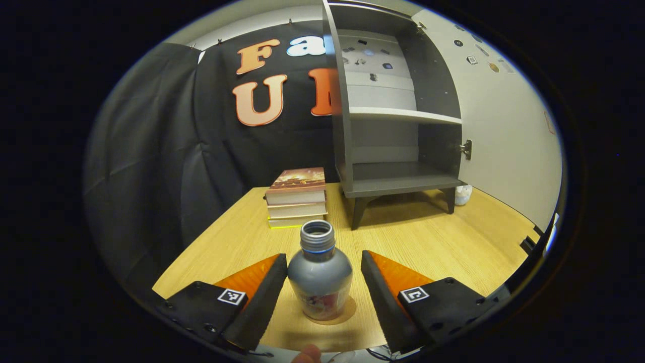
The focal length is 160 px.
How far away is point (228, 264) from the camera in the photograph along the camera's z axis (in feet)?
0.974

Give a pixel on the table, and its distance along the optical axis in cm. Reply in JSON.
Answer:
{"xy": [439, 242], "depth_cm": 30.1}

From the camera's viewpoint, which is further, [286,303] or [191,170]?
[191,170]

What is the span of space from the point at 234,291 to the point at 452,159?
561mm

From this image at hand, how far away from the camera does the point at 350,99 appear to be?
0.542 m

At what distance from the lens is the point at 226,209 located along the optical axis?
882 millimetres

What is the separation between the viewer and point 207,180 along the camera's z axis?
0.775m

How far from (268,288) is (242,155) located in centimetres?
88.3

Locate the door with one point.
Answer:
(509,126)

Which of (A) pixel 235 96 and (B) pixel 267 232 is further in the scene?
(A) pixel 235 96

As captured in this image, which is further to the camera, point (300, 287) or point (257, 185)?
point (257, 185)

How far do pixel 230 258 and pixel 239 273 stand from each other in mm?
307

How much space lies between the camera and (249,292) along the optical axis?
0.074m

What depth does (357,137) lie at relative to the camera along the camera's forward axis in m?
0.559

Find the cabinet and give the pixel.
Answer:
[398,120]

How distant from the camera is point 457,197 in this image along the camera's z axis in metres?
0.408

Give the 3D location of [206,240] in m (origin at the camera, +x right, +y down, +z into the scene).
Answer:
(-0.354, 0.196, 0.379)

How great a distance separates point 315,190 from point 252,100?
699mm

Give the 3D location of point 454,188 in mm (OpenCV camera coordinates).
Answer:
(392, 14, 354)

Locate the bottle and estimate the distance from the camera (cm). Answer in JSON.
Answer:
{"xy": [319, 276], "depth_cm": 11.2}

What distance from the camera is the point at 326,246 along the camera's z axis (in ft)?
0.371

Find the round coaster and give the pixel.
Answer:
(345,314)
